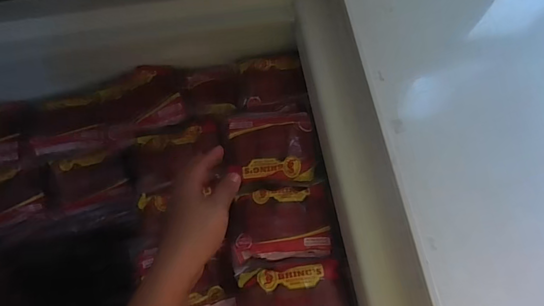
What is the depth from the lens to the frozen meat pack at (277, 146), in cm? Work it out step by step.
Edge pixels: (226, 151), (317, 152)
True span across the view ~ 12.6 cm
Apparent span = sqrt((317 - 226)**2 + (152 - 151)**2) = 91 px
Focal length ~ 370 px
Distance from the camera = focal length * true span / apparent span = 370 * 12.6 / 91 = 51.2 cm
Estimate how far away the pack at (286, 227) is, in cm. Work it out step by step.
Edge pixels: (228, 231), (331, 232)
True span across the view ~ 13.2 cm
Apparent span = sqrt((331 - 228)**2 + (232 - 231)**2) = 103 px
Distance from the camera = focal length * true span / apparent span = 370 * 13.2 / 103 = 47.4 cm
